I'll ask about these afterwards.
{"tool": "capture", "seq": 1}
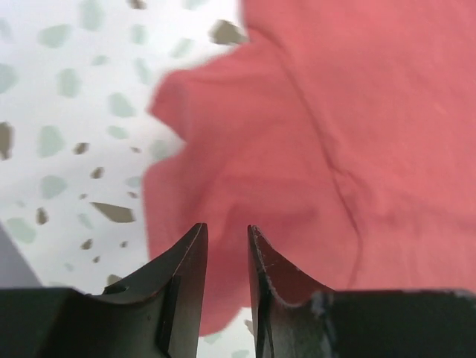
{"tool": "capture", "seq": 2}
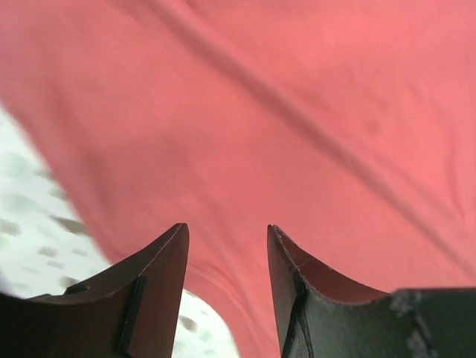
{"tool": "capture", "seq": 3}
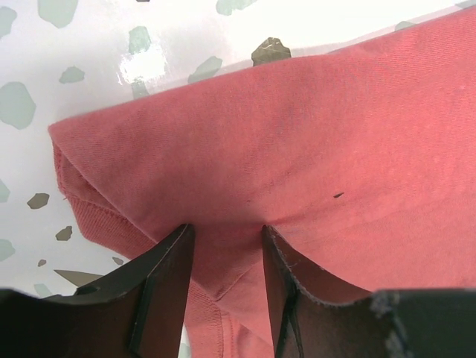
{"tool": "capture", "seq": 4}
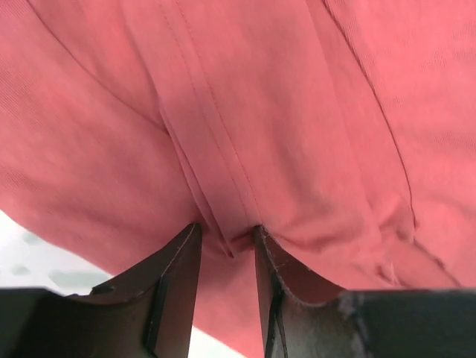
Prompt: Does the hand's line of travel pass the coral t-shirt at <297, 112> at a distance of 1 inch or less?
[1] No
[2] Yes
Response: [1]

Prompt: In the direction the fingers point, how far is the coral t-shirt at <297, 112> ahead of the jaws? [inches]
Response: 1 inch.

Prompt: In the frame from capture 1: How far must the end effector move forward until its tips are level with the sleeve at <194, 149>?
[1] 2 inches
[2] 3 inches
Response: [2]

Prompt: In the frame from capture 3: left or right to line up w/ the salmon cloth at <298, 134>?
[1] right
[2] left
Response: [1]

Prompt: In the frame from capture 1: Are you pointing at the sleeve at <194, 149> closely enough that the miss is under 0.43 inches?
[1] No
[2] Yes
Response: [1]

